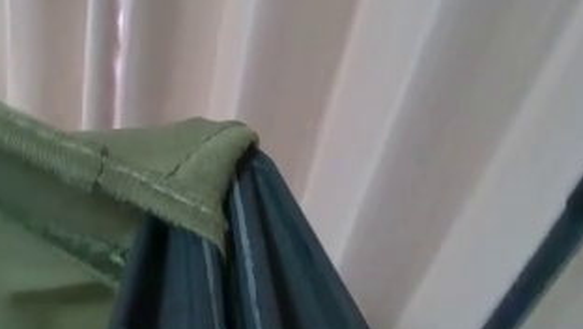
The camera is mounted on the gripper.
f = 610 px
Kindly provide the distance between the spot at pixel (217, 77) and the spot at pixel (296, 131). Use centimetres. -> Roughly 12.2 centimetres
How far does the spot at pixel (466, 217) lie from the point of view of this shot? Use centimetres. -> Roughly 70.3 centimetres
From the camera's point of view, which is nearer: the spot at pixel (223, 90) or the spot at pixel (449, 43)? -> The spot at pixel (449, 43)
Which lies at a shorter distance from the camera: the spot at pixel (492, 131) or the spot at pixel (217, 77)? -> The spot at pixel (492, 131)
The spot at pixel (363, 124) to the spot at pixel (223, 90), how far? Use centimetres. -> Roughly 17.9 centimetres
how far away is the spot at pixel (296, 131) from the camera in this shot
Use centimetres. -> Roughly 73.1 centimetres
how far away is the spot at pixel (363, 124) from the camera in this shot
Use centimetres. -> Roughly 71.0 centimetres
